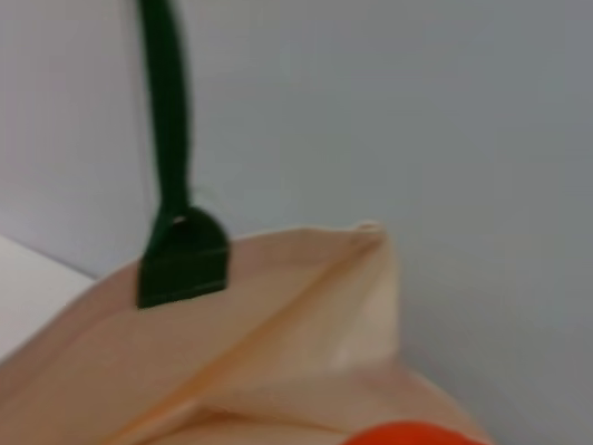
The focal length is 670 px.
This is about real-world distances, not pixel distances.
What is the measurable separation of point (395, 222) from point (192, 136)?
174 mm

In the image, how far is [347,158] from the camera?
0.43 metres

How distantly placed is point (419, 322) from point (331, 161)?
0.12 m

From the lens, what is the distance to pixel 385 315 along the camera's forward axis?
0.45m

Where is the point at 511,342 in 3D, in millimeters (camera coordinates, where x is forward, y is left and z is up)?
(399, -125, -70)

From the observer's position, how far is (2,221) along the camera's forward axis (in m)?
0.73

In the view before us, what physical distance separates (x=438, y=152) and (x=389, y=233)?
0.218ft

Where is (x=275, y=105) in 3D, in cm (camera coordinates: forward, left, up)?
(44.3, 1.4, 7.7)

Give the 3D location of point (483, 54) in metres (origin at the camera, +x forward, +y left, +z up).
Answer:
(0.354, -0.097, 0.088)

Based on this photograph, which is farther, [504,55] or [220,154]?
[220,154]

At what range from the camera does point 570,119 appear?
34.0 centimetres

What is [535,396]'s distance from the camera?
39.9 centimetres

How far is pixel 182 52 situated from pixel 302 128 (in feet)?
0.37

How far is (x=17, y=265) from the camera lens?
0.64 metres

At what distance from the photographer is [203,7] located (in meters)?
0.45

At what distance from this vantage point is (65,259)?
0.67 metres

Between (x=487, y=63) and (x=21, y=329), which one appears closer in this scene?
(x=487, y=63)

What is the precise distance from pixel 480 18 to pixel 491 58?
0.02 m

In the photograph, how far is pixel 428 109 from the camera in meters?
0.38

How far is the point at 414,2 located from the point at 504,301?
0.577 feet
